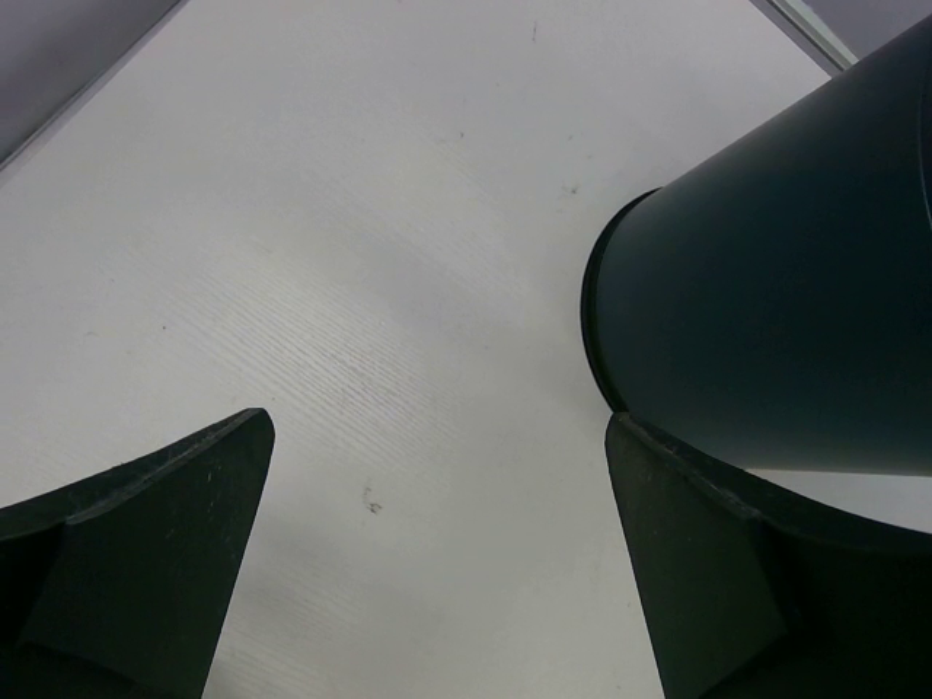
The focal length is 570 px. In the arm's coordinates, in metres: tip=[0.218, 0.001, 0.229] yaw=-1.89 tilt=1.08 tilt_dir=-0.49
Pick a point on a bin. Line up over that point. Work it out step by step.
Bin: at (772, 291)
Where the gripper would land: (345, 442)
Gap right in the image ≈ 0.177 m
Gap up in the image ≈ 0.068 m
Image right, in the arm's axes = (cos(yaw), sin(yaw)) = (cos(-1.89), sin(-1.89)) = (-0.314, -0.949)
Image up, in the arm's axes = (-sin(yaw), cos(yaw)) = (0.949, -0.314)
Move = gap right · image right + gap up · image up = 0.177 · (-0.314, -0.949) + 0.068 · (0.949, -0.314) = (0.009, -0.189) m
Goal = tip + move = (0.218, 0.001) + (0.009, -0.189) = (0.227, -0.188) m
Distance to move = √(0.009² + (-0.189)²) = 0.189 m
Already lined up (within 0.02 m)? 0.189 ≥ 0.02, so no
